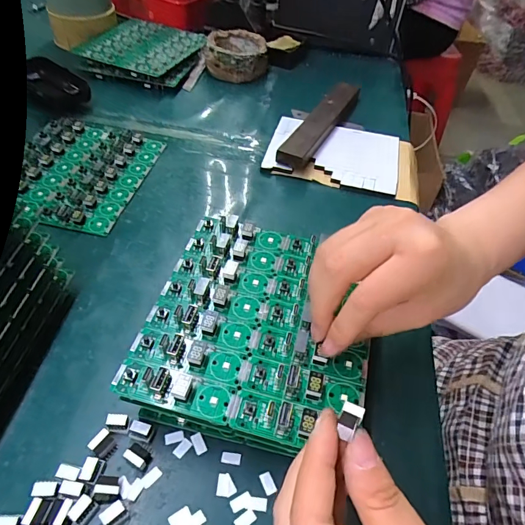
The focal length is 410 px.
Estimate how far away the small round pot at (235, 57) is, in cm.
57.8
